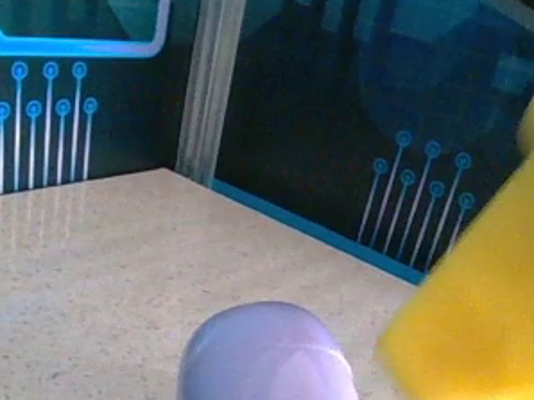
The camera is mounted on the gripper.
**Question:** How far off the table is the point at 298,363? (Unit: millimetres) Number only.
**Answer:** 253

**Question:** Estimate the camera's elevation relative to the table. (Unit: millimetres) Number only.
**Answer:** 289

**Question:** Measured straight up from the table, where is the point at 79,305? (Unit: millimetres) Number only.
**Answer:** 0

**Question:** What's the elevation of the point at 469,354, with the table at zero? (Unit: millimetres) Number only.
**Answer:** 234

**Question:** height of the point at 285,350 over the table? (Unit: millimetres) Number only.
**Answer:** 254

